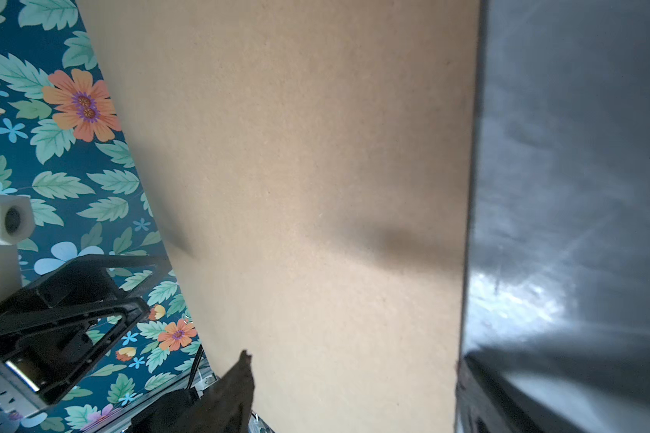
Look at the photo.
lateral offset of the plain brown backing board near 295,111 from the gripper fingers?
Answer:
left: 2cm
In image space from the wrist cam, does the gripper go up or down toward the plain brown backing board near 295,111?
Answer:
up
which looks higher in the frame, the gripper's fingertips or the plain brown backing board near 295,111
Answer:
the plain brown backing board near 295,111
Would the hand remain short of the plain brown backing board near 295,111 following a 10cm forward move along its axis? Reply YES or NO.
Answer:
NO
